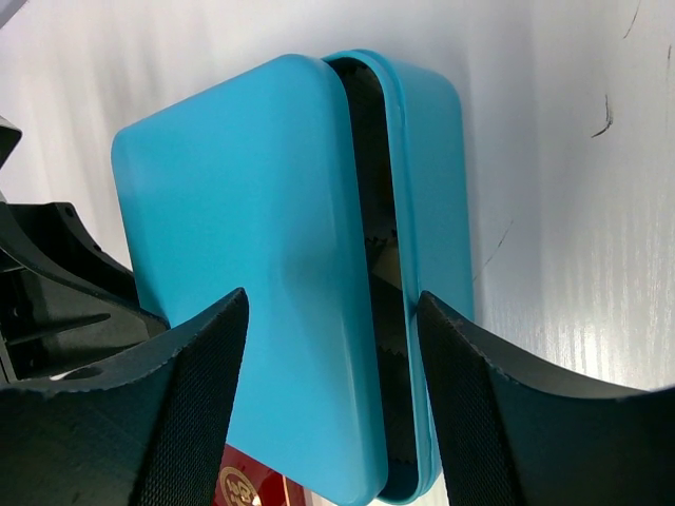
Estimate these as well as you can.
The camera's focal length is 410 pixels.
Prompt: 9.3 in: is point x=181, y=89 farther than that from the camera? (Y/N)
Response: Y.

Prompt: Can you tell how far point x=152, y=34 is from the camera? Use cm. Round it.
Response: 31 cm.

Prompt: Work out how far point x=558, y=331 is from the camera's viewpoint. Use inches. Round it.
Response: 7 in.

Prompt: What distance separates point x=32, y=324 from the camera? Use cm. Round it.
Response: 23 cm.

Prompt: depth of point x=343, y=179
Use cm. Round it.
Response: 15 cm.

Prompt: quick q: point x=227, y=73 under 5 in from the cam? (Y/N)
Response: N.

